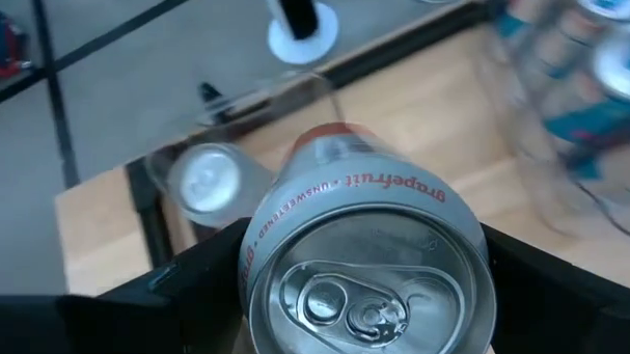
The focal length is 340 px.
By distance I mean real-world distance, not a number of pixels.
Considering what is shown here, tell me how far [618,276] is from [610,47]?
0.20m

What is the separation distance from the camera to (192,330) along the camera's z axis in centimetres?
6.7

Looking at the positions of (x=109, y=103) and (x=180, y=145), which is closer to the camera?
(x=180, y=145)

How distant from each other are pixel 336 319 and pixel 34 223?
5.638ft

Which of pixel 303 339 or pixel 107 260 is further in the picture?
pixel 107 260

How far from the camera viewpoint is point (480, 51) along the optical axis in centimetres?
35.5

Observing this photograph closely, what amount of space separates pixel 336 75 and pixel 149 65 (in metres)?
1.31

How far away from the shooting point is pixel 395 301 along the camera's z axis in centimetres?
7.6

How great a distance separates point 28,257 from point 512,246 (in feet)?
5.70

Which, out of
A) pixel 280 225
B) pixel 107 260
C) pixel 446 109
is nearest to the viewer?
pixel 280 225

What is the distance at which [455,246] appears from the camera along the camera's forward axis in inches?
2.98

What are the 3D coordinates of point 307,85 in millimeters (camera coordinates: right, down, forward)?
(-8, -104, 383)

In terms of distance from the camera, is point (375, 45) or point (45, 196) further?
point (45, 196)

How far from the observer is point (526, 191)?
1.036 ft

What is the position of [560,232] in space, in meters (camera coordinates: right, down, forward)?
(0.224, 0.050, 0.303)

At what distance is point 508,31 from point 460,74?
5.9 centimetres

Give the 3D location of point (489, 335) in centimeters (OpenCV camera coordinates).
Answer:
(4.1, 3.7, 7.8)

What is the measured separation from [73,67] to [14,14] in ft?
1.80

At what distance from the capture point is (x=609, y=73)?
0.20 metres

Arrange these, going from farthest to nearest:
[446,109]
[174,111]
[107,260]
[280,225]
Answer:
[174,111] → [107,260] → [446,109] → [280,225]

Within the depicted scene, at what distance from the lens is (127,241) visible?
385 mm

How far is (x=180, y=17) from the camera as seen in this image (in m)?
1.45

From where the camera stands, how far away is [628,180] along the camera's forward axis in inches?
8.91
